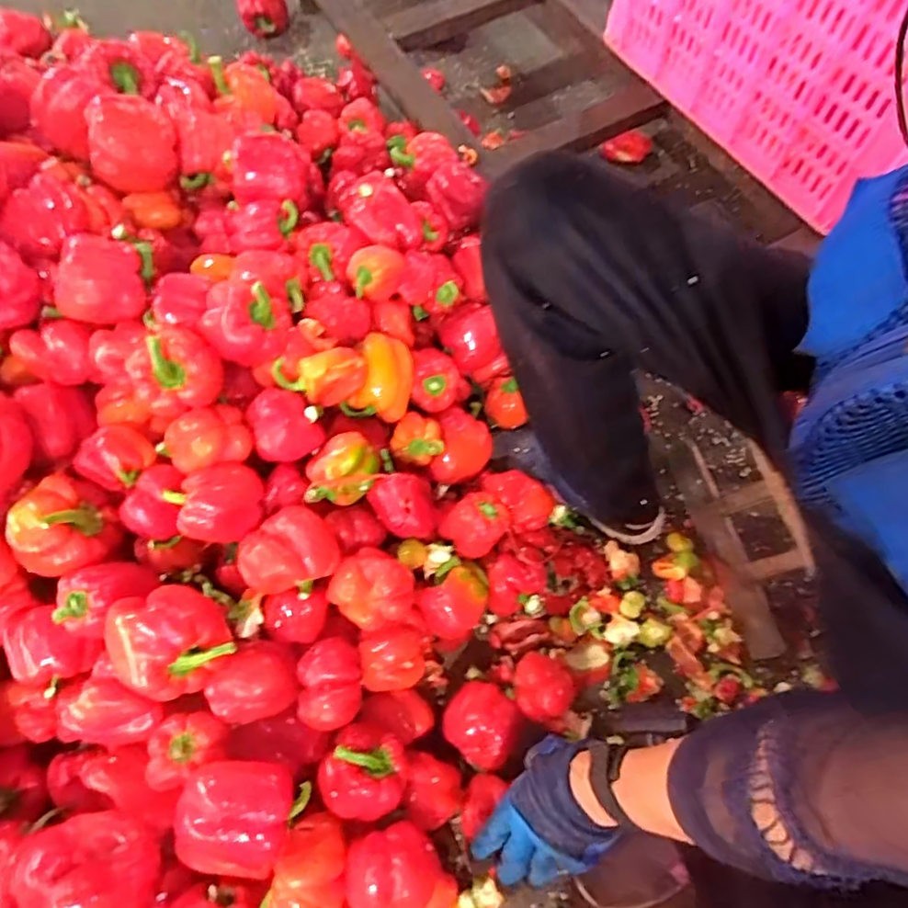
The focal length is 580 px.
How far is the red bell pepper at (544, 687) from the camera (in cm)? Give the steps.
Endpoints: (540, 652), (540, 723)
Actual size ≈ 7.5 cm
Size in pixels = 723 - 652 = 71 px
Distance = focal length · actual size / size in pixels = 580 · 7.5 / 71 = 61.3 cm
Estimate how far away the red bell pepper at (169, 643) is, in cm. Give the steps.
Endpoints: (104, 646), (236, 646)
Actual size ≈ 11.3 cm
Size in pixels = 236 - 104 = 132 px
Distance = focal length · actual size / size in pixels = 580 · 11.3 / 132 = 49.7 cm
